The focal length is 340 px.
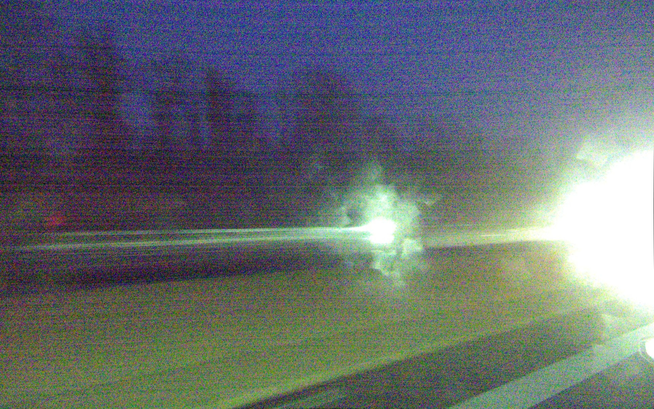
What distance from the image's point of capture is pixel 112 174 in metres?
36.5

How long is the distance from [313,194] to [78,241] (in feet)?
89.4

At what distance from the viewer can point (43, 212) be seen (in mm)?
29381

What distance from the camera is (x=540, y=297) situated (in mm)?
4887

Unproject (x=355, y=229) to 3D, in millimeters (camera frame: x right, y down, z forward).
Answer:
(3325, 2725, 42806)

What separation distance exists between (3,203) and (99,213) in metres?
6.93

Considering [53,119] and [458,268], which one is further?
[53,119]

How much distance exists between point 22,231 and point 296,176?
1083 inches

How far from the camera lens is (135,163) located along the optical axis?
135 ft

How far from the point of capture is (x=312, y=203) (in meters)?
47.3

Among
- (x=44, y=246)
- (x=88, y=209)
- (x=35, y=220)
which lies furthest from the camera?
(x=88, y=209)

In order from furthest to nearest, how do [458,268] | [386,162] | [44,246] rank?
1. [386,162]
2. [44,246]
3. [458,268]

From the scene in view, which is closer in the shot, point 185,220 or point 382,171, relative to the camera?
point 185,220

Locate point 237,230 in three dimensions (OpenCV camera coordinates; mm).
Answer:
(-9225, 2286, 33724)

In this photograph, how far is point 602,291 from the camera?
573cm

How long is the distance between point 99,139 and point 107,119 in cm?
1079

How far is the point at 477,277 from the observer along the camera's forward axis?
4.30 m

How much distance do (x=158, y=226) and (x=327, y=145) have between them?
121 feet

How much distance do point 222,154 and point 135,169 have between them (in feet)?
30.5

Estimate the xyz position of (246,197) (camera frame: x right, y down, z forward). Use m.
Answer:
(-10.24, -1.10, 41.14)

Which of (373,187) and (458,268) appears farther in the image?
(373,187)

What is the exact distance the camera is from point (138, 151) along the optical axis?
41.3 metres

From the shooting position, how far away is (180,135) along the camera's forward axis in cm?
4090
